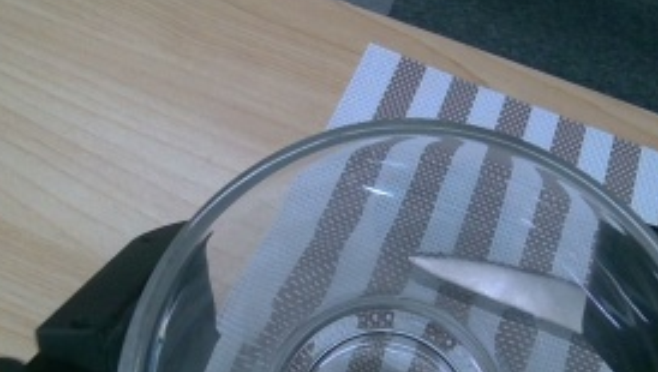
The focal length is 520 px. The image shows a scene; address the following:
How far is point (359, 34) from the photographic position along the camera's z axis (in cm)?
22.2

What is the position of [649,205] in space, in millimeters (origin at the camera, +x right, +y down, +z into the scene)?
(120, 7, 188)

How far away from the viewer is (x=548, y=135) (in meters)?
0.201

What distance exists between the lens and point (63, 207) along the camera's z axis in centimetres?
18.2

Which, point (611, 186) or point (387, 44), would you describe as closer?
point (611, 186)

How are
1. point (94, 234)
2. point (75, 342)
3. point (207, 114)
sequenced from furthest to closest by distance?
1. point (207, 114)
2. point (94, 234)
3. point (75, 342)

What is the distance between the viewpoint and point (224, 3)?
227mm

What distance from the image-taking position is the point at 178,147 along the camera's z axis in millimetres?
194

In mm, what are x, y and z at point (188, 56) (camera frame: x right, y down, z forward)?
(-55, -51, 214)

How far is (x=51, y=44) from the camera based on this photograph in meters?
0.214

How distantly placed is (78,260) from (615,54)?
3.948 ft

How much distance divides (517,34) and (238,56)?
3.412 ft

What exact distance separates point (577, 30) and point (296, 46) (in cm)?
110.6

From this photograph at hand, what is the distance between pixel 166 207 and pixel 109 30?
86mm

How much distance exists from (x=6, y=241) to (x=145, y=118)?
0.204ft

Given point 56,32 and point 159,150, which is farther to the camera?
point 56,32

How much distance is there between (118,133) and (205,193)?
1.62 inches

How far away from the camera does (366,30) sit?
8.80 inches

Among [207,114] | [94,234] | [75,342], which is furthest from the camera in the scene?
[207,114]

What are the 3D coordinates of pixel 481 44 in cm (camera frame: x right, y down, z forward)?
(32.4, -29.9, 110.1)

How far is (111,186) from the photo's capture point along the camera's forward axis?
0.186 metres

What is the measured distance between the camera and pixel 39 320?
6.45 inches
